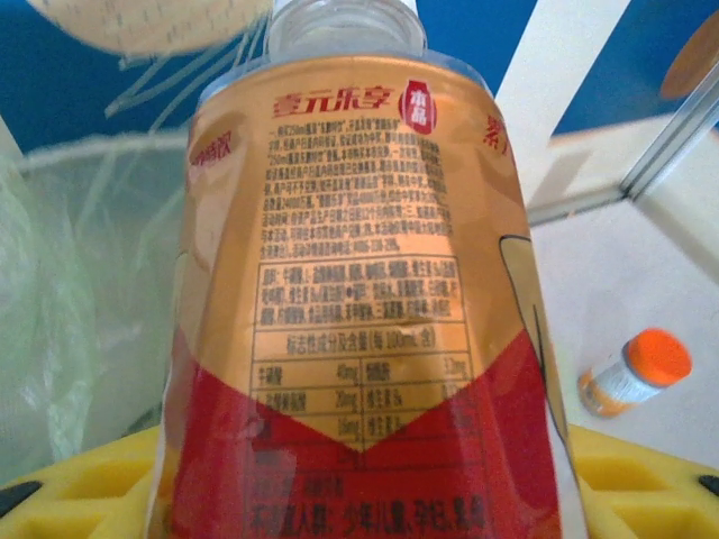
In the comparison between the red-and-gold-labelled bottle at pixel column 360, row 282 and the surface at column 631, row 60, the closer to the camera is the red-and-gold-labelled bottle at pixel column 360, row 282.
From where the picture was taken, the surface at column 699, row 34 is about 0.521 m away.
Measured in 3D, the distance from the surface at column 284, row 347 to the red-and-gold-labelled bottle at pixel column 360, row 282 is 0.012 m.
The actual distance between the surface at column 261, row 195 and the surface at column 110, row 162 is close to 0.179 m.
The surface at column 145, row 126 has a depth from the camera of 0.318 m.
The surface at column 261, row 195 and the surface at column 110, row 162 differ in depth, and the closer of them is the surface at column 261, row 195.
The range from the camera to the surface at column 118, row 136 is 0.315 m.
